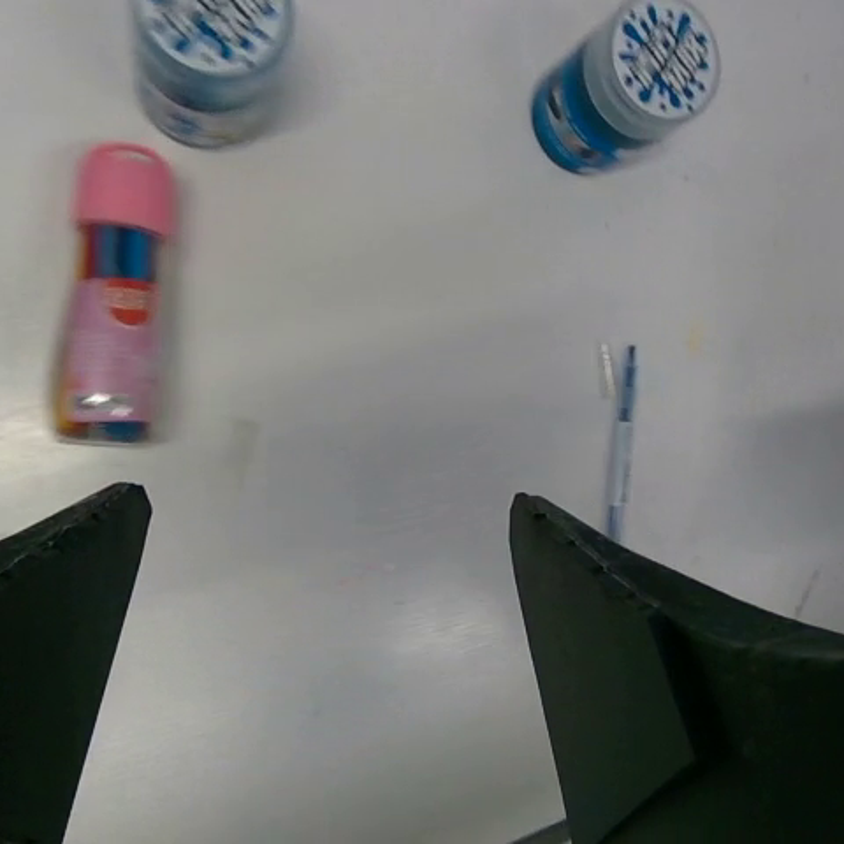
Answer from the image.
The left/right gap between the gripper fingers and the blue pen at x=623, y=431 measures 0.161 m to the right.
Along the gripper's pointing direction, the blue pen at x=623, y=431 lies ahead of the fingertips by 0.171 m.
